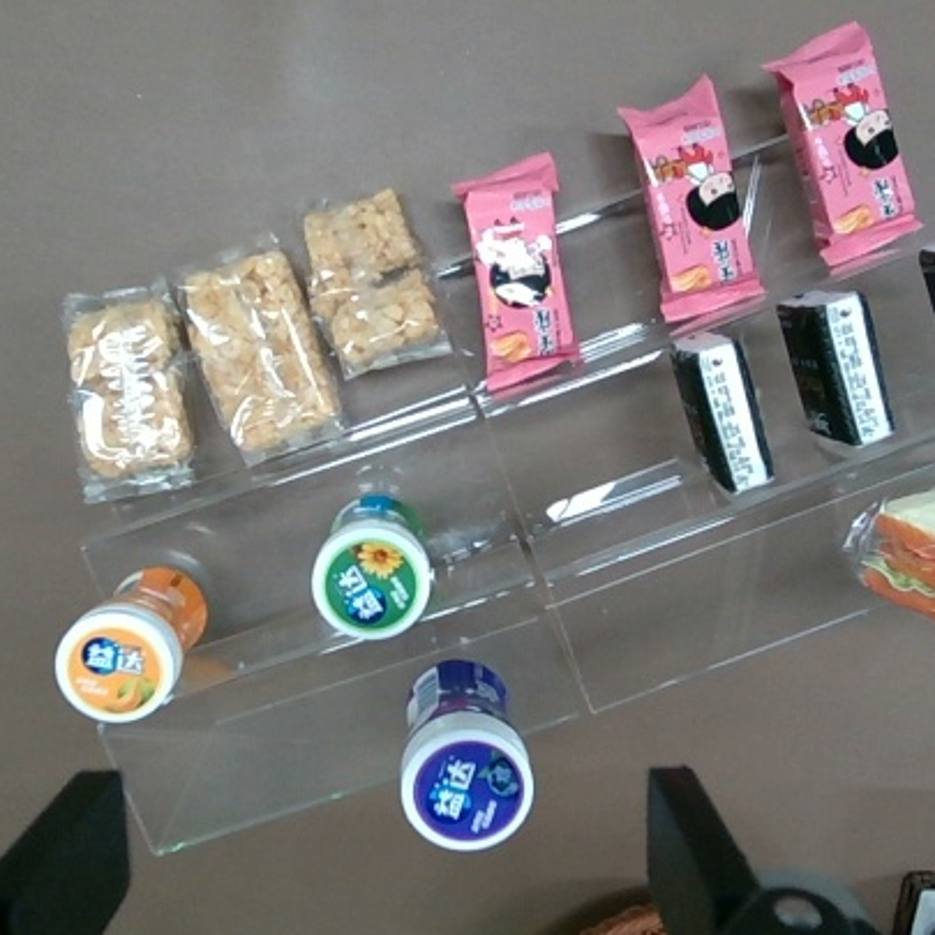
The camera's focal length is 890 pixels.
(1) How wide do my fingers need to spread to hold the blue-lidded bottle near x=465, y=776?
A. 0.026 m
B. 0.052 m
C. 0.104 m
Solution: B
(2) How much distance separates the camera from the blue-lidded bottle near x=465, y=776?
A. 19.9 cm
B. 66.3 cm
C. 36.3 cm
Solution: C
